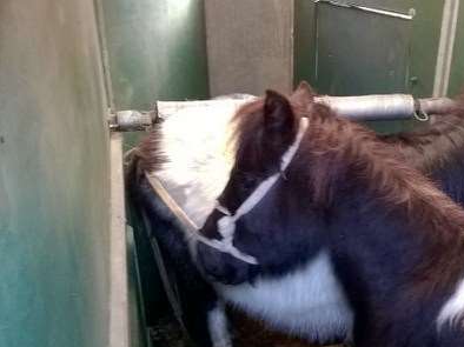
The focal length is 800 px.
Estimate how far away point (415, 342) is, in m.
1.736
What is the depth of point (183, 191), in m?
2.163
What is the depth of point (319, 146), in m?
1.865
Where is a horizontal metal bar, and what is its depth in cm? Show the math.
Position in the image: (336, 104)
Opposite edges: (112, 115), (451, 104)
Apparent span = sqrt((451 - 112)^2 + (115 - 104)^2) = 339 px
Physical span: about 109.5 cm
Depth = focal length * physical span / apparent span = 800 * 109.5 / 339 = 258.4 cm
